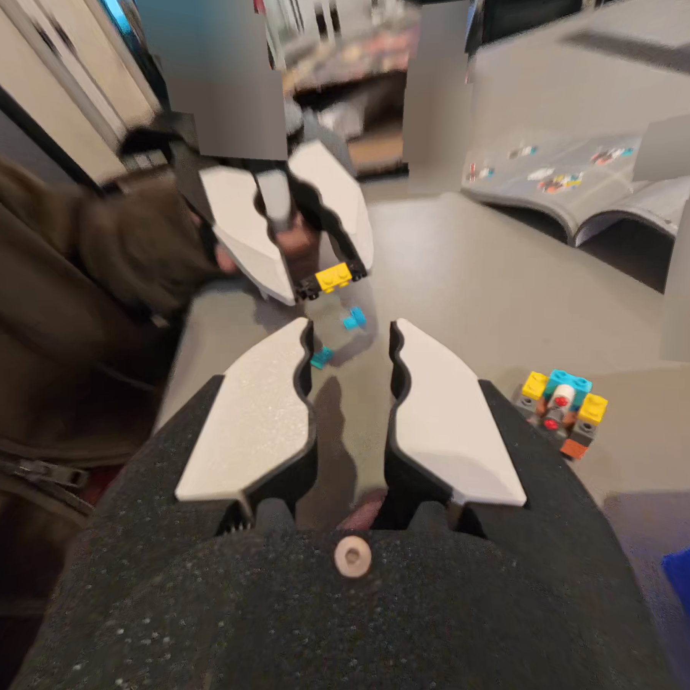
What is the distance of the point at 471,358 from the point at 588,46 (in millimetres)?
584

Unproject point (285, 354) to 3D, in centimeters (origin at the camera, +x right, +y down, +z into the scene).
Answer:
(-1.9, 0.3, 10.3)

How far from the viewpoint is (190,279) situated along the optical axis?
31.5 centimetres

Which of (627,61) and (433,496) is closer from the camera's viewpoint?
(433,496)

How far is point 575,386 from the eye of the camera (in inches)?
5.49

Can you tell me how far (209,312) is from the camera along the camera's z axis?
296 mm

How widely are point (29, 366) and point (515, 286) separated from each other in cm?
32.9

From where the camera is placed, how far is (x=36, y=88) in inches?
79.97

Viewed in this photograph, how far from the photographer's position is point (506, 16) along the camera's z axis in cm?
164.8

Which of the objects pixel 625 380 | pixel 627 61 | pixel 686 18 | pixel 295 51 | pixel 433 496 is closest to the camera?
pixel 433 496

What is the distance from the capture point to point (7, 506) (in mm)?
171

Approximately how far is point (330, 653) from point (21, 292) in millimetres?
300

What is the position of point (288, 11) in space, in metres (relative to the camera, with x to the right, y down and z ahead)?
(-0.705, -4.240, 3.868)

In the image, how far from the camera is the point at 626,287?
192 millimetres

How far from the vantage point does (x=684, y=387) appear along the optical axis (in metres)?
0.149

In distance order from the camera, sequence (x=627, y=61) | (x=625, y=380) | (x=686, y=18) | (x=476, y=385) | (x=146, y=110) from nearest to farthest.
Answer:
(x=476, y=385) → (x=625, y=380) → (x=627, y=61) → (x=686, y=18) → (x=146, y=110)

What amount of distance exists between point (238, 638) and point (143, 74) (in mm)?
4325

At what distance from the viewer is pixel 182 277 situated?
310mm

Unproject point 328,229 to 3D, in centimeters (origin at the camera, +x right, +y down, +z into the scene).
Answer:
(-0.9, -6.5, 17.1)

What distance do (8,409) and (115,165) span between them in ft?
10.226

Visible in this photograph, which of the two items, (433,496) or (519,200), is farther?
(519,200)

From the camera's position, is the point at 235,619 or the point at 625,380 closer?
the point at 235,619
